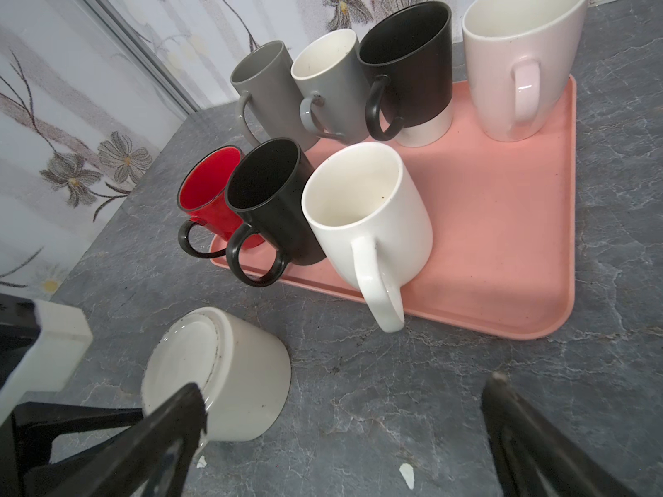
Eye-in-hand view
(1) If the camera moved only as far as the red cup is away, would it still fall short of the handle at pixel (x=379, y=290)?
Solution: no
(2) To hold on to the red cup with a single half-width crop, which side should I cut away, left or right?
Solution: right
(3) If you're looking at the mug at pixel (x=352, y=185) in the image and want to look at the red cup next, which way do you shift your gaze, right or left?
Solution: left
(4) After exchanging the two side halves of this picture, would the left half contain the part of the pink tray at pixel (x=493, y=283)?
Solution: yes
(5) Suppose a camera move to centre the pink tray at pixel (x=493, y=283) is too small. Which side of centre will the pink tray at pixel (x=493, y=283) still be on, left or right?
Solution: right
